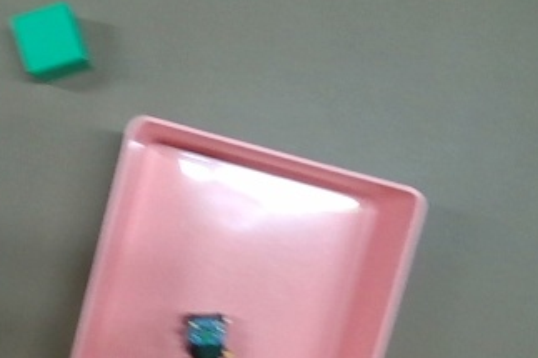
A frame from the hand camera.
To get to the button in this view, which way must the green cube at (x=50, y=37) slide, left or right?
right
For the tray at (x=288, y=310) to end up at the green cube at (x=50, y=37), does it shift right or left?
left
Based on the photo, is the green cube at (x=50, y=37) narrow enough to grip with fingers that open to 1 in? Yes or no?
No
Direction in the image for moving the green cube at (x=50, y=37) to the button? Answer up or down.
down
